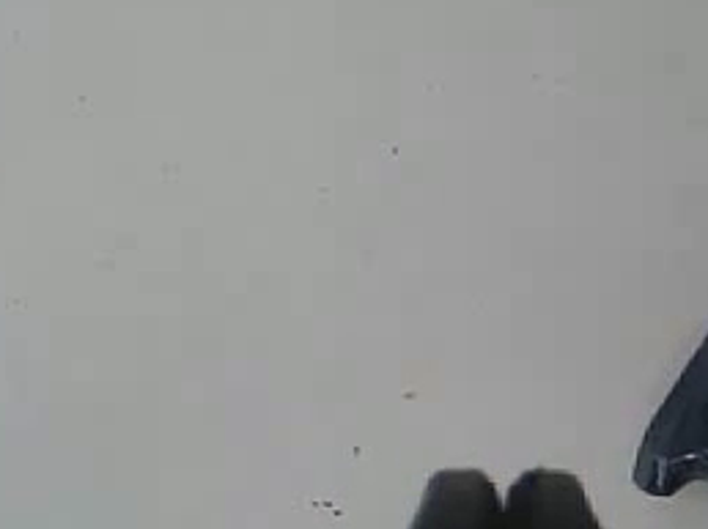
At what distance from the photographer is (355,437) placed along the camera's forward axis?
13.91 inches

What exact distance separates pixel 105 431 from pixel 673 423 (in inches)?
6.67

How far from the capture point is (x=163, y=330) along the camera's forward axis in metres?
0.390

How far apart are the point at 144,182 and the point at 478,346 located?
0.400 ft

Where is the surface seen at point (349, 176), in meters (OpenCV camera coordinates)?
(-0.001, -0.024, 0.373)

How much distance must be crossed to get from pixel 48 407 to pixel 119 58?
107 millimetres

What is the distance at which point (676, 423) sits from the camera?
0.295 metres

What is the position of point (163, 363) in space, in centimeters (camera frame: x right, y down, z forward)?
(-5.3, 2.7, 38.7)

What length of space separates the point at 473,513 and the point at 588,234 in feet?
0.774

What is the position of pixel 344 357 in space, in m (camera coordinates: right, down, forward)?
(-0.002, 0.025, 0.360)

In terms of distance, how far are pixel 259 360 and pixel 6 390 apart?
8.6 cm

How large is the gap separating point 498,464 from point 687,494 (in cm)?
4.8

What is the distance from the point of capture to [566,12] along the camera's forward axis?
1.163ft

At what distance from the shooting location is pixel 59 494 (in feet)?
1.291

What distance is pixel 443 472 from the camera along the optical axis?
1.110 ft

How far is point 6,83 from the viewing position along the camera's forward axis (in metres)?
0.443

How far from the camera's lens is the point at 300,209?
37.8cm

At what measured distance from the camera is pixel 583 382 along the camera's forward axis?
0.327 metres
